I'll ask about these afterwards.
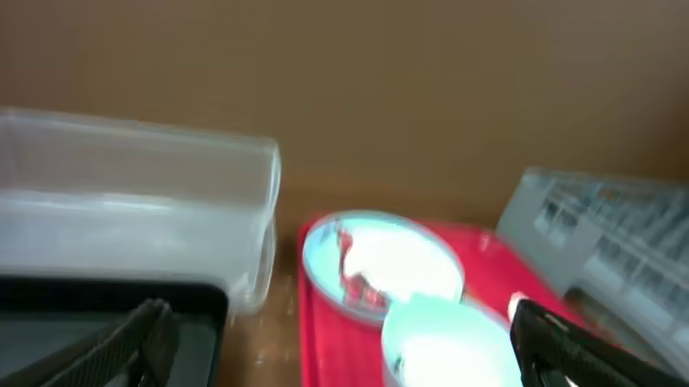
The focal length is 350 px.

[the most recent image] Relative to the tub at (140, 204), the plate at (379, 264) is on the right in the image.
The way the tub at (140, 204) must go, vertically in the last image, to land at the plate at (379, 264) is down.
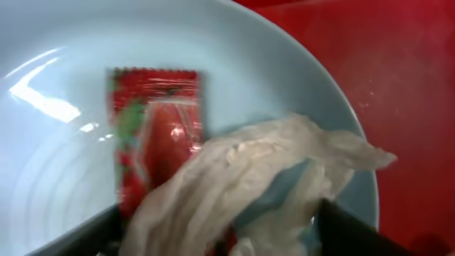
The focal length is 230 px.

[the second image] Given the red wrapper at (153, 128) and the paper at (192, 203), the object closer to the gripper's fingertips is the paper.
